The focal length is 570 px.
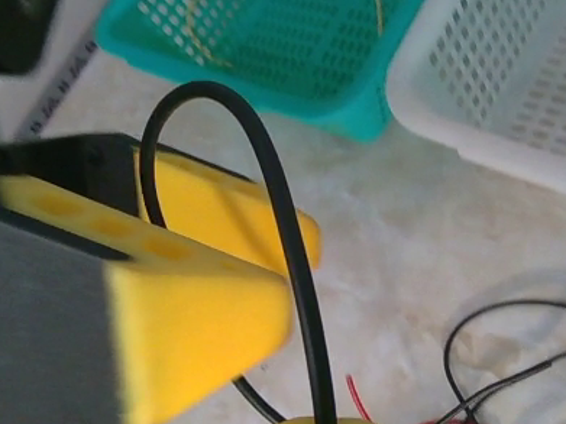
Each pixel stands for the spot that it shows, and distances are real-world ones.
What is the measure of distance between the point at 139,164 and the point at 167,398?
81mm

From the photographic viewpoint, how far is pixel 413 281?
382 mm

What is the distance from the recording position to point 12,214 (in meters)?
0.105

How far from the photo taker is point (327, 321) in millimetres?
398

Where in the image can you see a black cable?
(290, 229)

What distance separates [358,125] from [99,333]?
0.302m

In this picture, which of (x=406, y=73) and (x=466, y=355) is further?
(x=466, y=355)

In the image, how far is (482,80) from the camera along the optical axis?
37.5cm

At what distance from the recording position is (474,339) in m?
0.349

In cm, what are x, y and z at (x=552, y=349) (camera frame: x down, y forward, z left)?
(8.2, 32.6, -16.0)

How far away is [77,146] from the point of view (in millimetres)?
177

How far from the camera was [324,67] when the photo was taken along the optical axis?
0.486m

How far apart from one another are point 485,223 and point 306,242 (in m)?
0.243

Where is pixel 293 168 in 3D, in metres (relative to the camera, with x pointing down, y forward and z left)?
(-0.035, 0.464, -0.009)

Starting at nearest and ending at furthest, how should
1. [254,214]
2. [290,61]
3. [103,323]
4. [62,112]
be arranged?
[103,323] → [254,214] → [290,61] → [62,112]

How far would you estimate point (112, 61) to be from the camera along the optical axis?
630mm

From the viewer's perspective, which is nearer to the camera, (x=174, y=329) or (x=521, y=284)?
(x=174, y=329)
